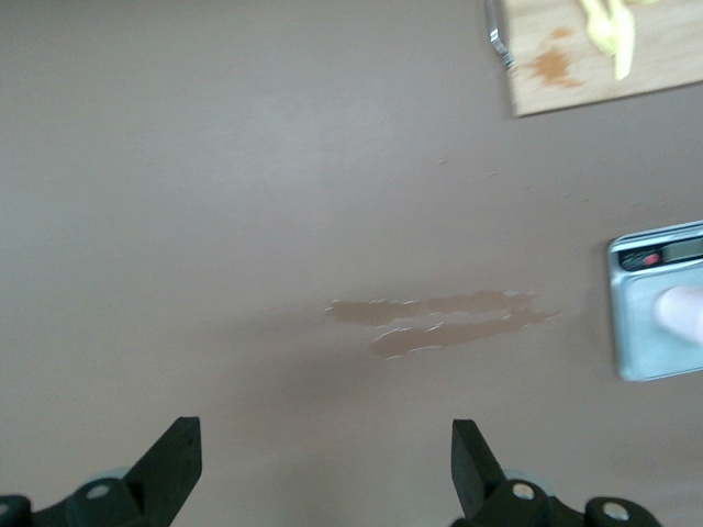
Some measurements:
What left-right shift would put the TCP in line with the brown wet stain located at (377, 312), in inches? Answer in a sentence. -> The TCP must translate sideways to align with the brown wet stain located at (377, 312), by 1.6 inches right.
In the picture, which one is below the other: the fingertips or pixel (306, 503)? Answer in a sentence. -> Pixel (306, 503) appears below the fingertips in the picture.
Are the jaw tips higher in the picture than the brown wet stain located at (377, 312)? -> No.
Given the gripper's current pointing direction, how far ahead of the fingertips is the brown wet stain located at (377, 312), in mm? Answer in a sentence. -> The brown wet stain located at (377, 312) lies ahead of the gripper tips, along the gripper axis, by 405 millimetres.
